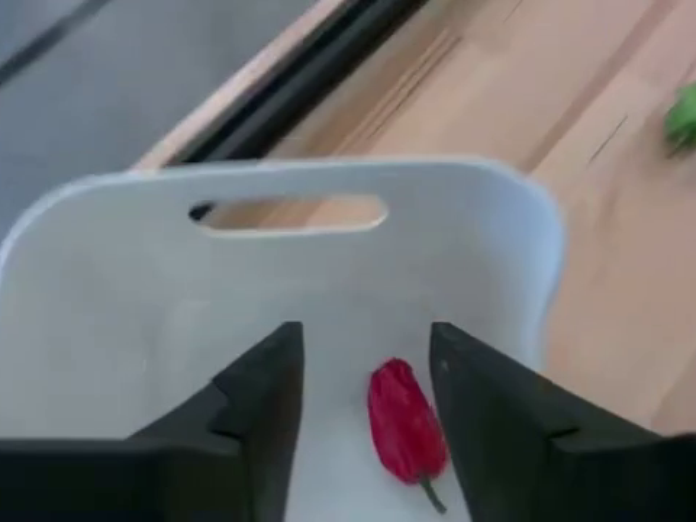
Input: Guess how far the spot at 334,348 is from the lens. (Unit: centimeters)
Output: 17.8 cm
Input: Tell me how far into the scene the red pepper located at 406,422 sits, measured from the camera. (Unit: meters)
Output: 0.160 m
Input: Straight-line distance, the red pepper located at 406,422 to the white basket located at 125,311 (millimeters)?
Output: 105 mm
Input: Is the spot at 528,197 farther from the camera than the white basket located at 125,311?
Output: no
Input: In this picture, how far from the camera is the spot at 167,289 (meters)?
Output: 0.175 m
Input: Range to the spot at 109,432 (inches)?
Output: 5.7 in
